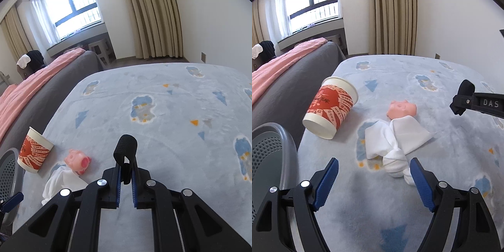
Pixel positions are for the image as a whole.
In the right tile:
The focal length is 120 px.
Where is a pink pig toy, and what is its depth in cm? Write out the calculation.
Position in the image: (401, 109)
Edge pixels: (387, 110), (416, 108)
Size in the image = √((416 − 387)² + (110 − 108)²) = 29 px
Physical size ≈ 4.6 cm
Depth = focal length × physical size ÷ size in the image = 120 × 4.6 ÷ 29 = 19.0 cm
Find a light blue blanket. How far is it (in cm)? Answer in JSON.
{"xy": [431, 81], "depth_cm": 28.4}
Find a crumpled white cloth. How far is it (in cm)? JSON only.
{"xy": [392, 139], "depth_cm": 14.2}
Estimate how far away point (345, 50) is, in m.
1.699
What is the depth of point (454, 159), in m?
0.148
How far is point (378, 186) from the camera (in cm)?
13.5
